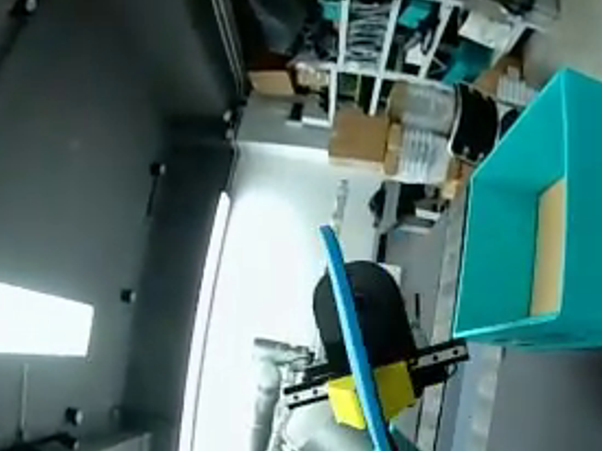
1. For this image, is the camera closer to the spot at (121, 211) or not, when compared with the spot at (585, 20)? Yes or no?
no
2. Given the spot at (114, 25) and the spot at (351, 143), return the one farther from the camera.
The farther one is the spot at (114, 25).
3. For the spot at (112, 195) and the spot at (344, 403), how much farther from the camera is the first? Round it.
My estimate is 408 cm.
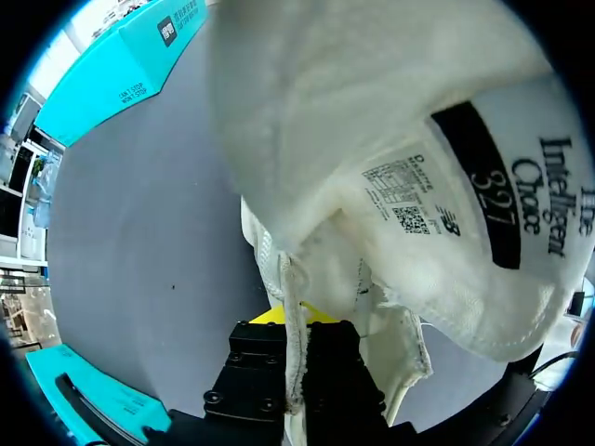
4. Given the spot at (164, 325) and the spot at (242, 392), return the one farther from the camera.
The farther one is the spot at (164, 325).
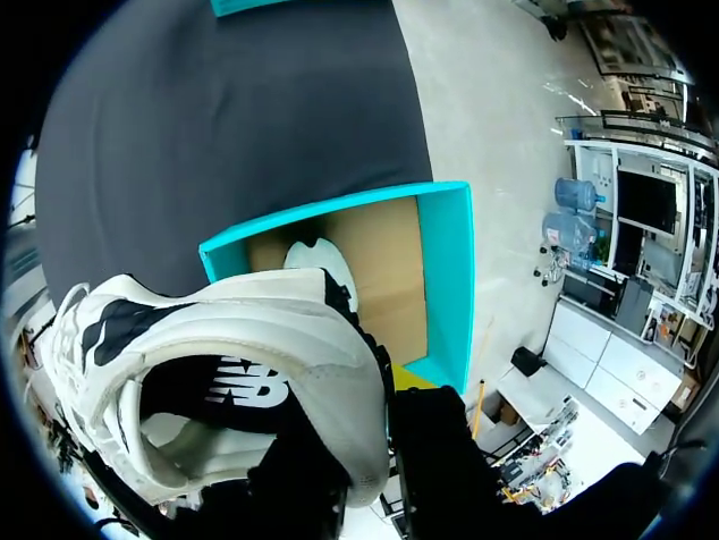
5. Given the open shoebox at (450, 283) and the shoe at (225, 339), return the one farther from the camera.
The farther one is the open shoebox.
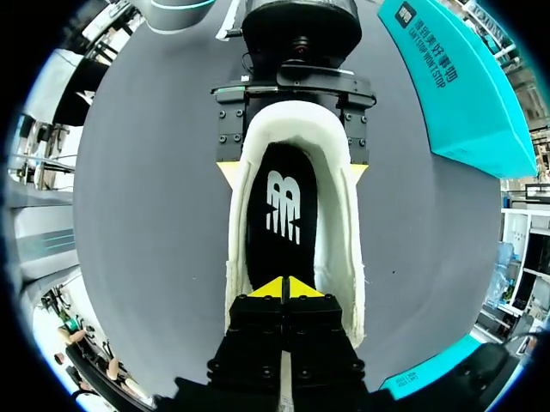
6. Given the spot at (210, 207) and the spot at (262, 59), return the one farther from the camera.
The farther one is the spot at (210, 207).
